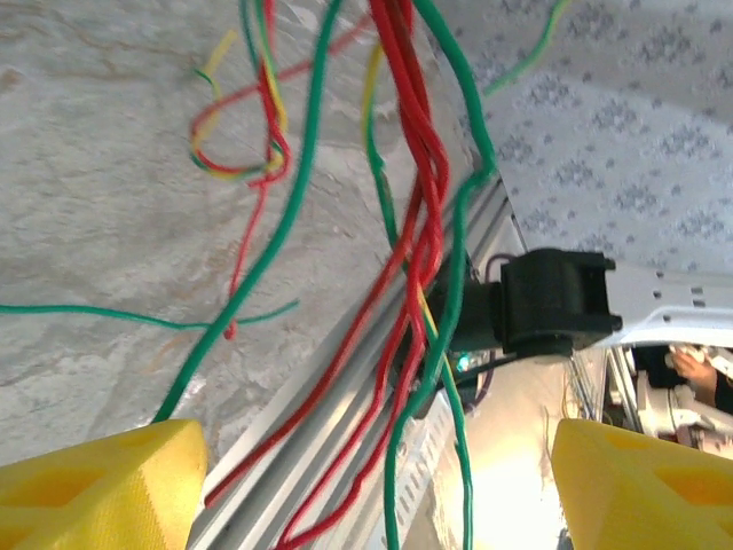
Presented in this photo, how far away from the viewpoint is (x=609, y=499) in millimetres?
72

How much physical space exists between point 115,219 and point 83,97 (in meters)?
0.06

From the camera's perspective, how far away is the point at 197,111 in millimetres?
258

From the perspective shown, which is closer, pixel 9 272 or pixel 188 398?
pixel 9 272

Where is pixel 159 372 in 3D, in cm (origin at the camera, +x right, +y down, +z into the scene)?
(-10.3, 4.7, 21.6)

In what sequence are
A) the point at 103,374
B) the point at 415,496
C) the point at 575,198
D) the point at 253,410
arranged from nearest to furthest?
the point at 103,374
the point at 253,410
the point at 415,496
the point at 575,198

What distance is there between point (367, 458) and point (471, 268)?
0.26 metres

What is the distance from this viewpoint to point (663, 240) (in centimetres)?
60.5

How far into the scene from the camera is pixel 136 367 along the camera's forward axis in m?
0.21

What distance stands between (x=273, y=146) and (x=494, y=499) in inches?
16.49

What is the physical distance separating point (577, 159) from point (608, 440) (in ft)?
1.98

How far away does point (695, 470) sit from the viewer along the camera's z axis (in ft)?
0.23

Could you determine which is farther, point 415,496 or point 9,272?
point 415,496

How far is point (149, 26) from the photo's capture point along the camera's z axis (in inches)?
9.52

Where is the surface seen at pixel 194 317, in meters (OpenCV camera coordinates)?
(-0.094, 0.022, 0.236)

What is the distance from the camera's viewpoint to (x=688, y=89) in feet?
1.68

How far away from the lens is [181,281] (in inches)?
9.17
